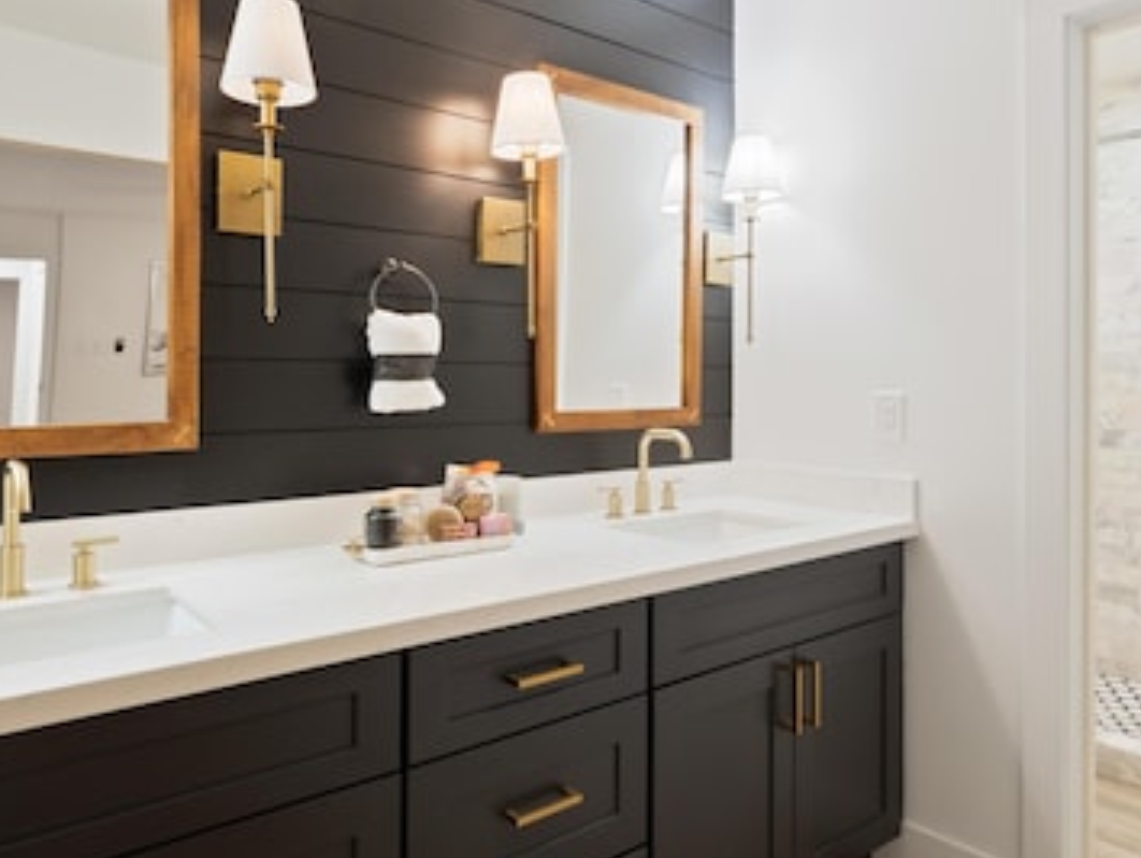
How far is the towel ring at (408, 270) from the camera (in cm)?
196.5
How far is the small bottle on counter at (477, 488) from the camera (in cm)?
190.9
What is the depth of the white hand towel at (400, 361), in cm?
187.1
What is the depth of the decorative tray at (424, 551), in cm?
176.3
